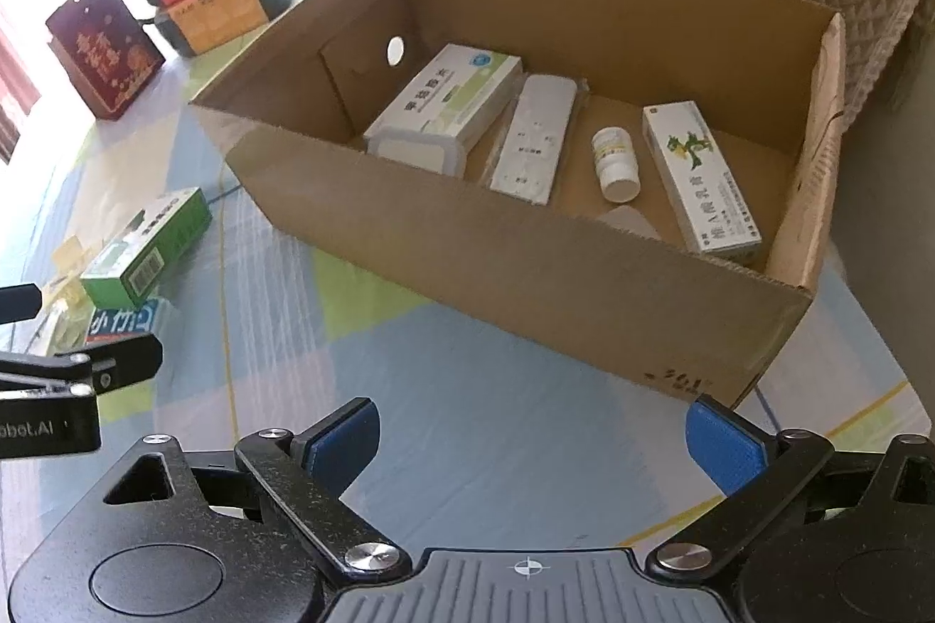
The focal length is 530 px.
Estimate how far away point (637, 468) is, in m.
0.26
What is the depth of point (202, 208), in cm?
37.0
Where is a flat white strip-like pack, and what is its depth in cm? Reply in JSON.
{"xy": [533, 139], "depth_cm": 35.5}
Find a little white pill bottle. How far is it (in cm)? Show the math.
Position in the image: (616, 160)
Edges: (594, 171), (637, 160)
Span in pixels = sqrt((637 - 594)^2 + (171 - 160)^2) = 44 px
True span: about 2.8 cm
Distance = focal length * true span / span in pixels = 530 * 2.8 / 44 = 33.7 cm
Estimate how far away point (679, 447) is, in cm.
26.0
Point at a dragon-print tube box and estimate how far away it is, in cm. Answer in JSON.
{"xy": [704, 178], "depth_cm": 31.2}
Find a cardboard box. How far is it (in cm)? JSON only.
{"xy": [501, 238], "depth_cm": 21.4}
